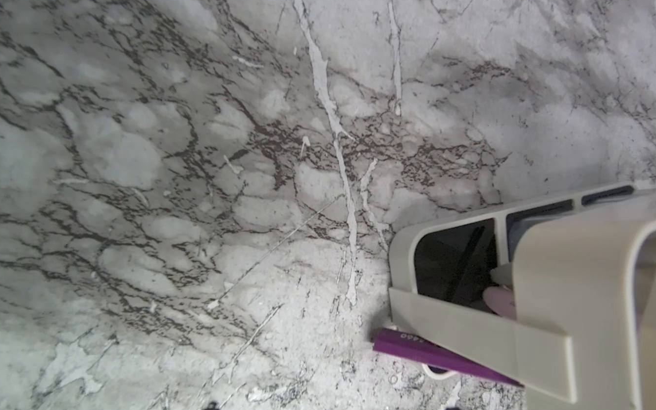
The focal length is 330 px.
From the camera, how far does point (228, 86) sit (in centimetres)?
15.3

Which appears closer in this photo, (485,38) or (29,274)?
(29,274)

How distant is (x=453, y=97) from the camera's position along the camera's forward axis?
0.209 meters

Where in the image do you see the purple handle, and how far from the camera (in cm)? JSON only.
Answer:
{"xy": [431, 351], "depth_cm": 15.4}

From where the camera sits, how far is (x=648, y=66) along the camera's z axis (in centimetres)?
30.2

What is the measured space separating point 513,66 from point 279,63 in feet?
0.537

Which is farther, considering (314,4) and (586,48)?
(586,48)

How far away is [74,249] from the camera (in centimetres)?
12.5

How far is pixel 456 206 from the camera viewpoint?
206 mm

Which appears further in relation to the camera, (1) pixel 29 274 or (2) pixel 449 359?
(2) pixel 449 359

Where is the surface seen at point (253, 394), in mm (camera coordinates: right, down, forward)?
(-35, 85, 149)

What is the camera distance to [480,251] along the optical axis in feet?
0.606

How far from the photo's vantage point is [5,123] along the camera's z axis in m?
0.120

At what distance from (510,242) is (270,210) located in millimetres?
138

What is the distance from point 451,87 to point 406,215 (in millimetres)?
80

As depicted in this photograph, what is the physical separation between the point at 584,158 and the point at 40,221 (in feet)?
1.110

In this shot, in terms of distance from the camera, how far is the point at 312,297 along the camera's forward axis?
0.164 m

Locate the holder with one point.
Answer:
(583, 294)

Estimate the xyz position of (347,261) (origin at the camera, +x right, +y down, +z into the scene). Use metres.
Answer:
(0.011, 0.029, 0.173)
